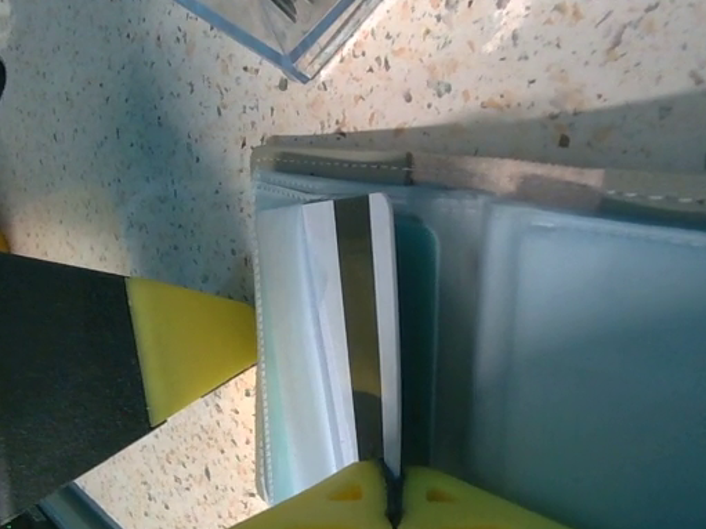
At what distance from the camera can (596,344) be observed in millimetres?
74

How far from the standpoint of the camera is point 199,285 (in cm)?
18.2

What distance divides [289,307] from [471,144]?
2.03 inches

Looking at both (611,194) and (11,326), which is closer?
(611,194)

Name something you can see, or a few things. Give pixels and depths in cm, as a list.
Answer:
- credit card (361, 333): 9.4 cm

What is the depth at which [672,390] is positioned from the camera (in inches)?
2.61

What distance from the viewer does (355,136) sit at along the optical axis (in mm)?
122

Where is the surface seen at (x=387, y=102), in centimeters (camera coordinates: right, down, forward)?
(0.7, -3.4, 11.5)

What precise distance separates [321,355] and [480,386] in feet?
0.111

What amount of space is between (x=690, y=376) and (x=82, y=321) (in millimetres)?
118

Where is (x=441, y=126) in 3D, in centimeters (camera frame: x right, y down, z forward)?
(1.7, -2.7, 10.5)

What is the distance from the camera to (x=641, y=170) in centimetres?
7.9

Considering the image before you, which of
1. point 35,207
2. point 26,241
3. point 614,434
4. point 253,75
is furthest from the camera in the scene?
point 26,241

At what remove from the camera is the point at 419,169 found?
10.8 centimetres

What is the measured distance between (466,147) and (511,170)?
12 mm

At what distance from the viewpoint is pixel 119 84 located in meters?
0.208

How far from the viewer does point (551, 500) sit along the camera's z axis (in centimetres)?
7.8

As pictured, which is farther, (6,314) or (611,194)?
(6,314)
